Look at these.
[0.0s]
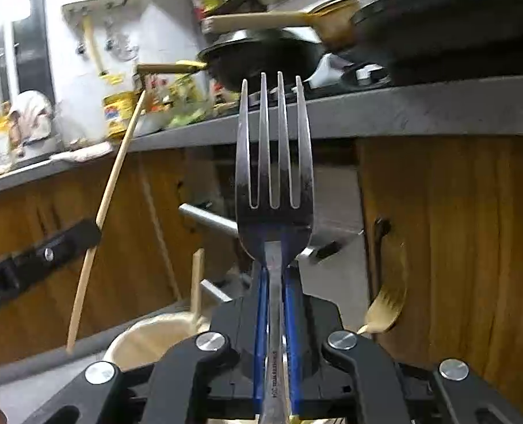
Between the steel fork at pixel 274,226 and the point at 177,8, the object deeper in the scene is the point at 177,8.
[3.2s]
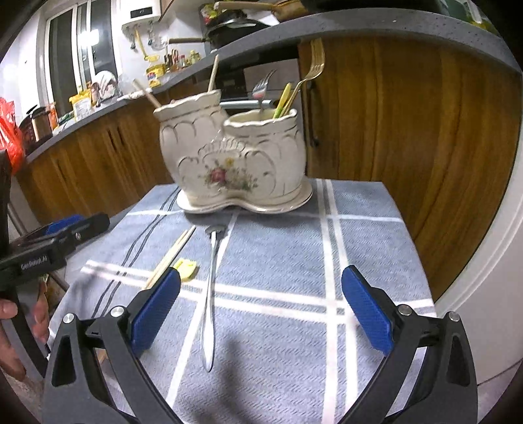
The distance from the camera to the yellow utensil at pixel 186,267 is 19.4 centimetres.
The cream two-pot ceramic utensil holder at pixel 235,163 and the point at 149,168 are 122.4 centimetres apart.
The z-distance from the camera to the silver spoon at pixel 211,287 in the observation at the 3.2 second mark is 17.5 centimetres.
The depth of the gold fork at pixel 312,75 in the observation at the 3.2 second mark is 18.5 centimetres.
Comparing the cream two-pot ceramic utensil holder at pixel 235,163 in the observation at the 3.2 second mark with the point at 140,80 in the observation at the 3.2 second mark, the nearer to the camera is the cream two-pot ceramic utensil holder at pixel 235,163 in the observation at the 3.2 second mark.
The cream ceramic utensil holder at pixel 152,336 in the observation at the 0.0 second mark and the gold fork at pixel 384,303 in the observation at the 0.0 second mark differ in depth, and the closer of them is the gold fork.
